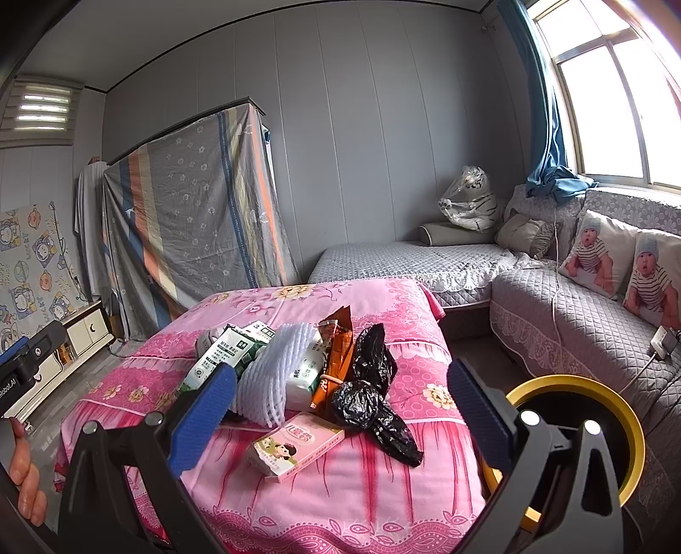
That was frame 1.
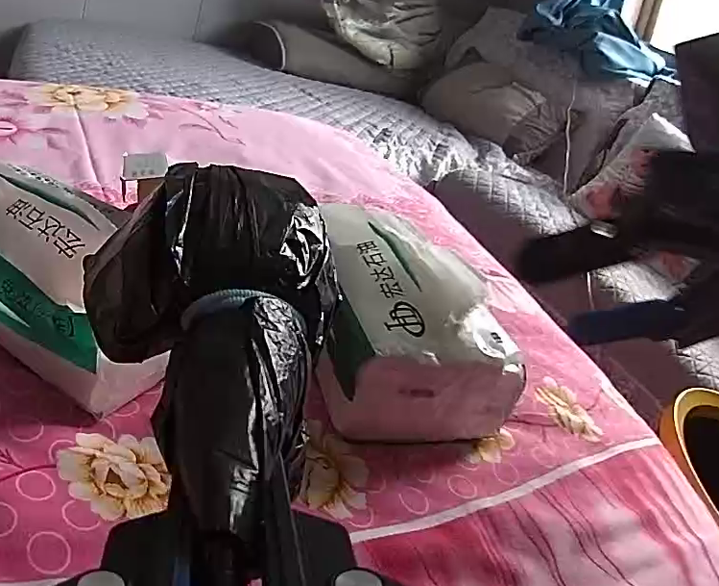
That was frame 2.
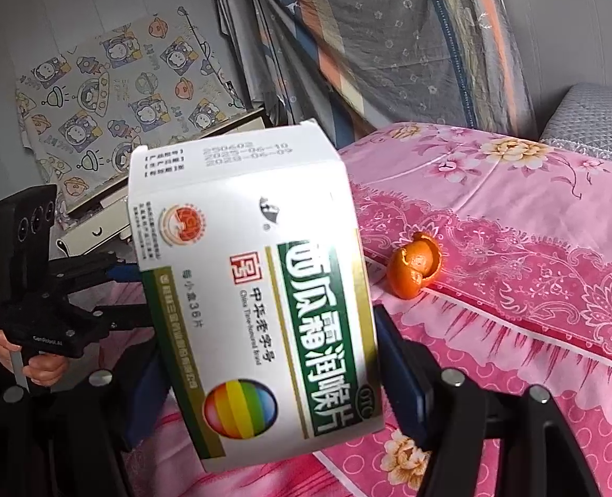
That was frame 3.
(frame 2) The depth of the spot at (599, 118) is 167 centimeters.
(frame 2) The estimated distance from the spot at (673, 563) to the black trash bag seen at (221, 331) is 26 centimeters.
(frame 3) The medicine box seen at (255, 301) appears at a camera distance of 9 centimeters.
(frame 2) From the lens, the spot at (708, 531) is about 29 centimeters away.
